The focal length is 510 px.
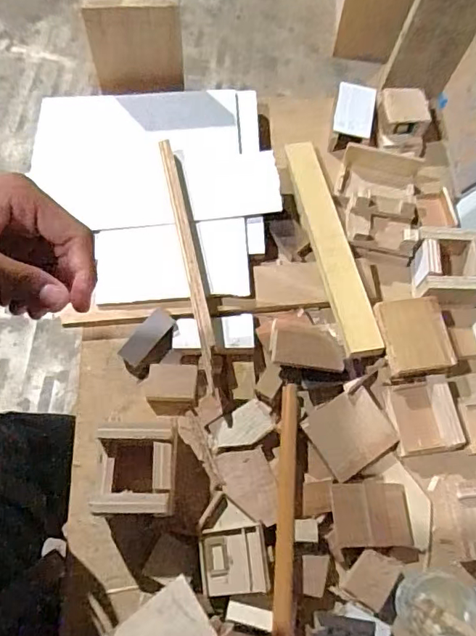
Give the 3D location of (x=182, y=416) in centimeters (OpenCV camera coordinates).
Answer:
(-6.8, 11.9, 60.7)

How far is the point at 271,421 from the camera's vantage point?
595 mm

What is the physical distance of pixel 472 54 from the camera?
4.733 feet

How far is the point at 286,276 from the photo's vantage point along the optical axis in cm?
66.8

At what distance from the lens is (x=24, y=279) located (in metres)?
0.286

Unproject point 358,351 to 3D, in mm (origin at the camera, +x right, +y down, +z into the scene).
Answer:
(141, 40, 597)

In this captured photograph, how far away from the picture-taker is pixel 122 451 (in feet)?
1.808

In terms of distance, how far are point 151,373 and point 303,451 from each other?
0.205m

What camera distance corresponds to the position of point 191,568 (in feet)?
1.746

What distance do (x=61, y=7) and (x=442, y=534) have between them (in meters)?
2.138

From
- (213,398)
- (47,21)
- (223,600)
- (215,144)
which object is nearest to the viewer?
(223,600)

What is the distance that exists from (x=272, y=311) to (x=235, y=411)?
0.144 meters

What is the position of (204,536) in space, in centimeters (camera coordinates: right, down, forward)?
(-3.6, 23.5, 53.9)

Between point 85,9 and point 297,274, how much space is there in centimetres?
44.6

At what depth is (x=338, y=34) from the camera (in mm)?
1825

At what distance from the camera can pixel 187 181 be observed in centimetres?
71.9

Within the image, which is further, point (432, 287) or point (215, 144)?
point (215, 144)

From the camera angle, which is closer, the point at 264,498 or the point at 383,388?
the point at 264,498

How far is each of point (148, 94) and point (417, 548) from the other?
0.706 metres

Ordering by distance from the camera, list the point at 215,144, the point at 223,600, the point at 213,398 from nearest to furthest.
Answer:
the point at 223,600
the point at 213,398
the point at 215,144

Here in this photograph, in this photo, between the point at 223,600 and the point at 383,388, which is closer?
the point at 223,600

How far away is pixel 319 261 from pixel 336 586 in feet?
1.255

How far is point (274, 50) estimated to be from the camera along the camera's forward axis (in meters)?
1.888
